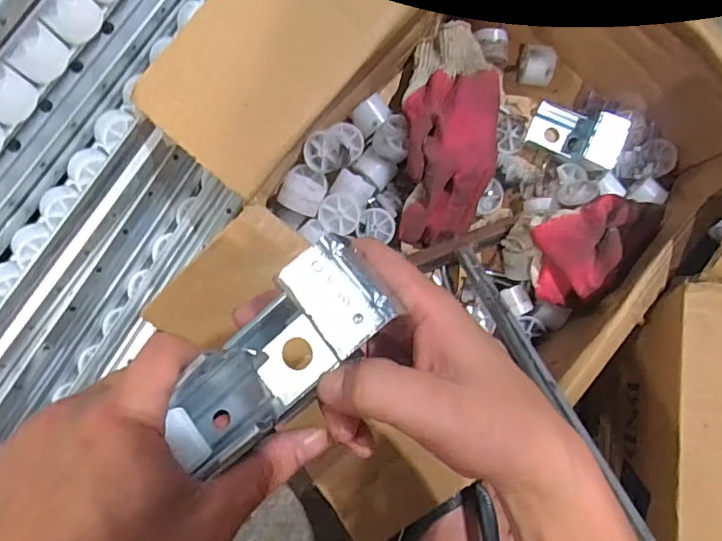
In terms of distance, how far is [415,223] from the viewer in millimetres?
450

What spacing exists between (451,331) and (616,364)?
0.301 meters

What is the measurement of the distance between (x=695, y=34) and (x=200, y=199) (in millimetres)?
416

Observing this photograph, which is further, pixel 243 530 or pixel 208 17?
pixel 243 530

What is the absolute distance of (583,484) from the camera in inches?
8.97

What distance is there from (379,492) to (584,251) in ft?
0.829

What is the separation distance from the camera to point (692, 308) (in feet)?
1.238

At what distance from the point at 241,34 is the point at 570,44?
1.031ft

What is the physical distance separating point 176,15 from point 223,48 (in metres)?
0.074

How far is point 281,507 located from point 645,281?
36.3 cm

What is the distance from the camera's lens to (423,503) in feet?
1.265

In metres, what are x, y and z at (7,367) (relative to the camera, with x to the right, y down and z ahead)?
(-0.273, 0.075, 0.417)

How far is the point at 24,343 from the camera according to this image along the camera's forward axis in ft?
1.374

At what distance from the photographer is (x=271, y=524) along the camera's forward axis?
474 mm

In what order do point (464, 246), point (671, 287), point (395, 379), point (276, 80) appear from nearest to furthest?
1. point (395, 379)
2. point (276, 80)
3. point (671, 287)
4. point (464, 246)

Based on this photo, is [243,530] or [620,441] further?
[243,530]

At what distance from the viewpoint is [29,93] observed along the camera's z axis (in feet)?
1.228

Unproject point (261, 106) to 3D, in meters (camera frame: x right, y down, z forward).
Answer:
(-0.068, -0.112, 0.363)

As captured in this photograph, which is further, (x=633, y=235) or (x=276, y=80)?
(x=633, y=235)

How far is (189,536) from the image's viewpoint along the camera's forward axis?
205 millimetres

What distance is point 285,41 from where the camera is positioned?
0.368 m

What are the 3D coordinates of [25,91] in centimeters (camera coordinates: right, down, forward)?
(-23.1, -12.4, 37.2)

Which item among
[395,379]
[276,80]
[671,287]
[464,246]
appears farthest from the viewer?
[464,246]
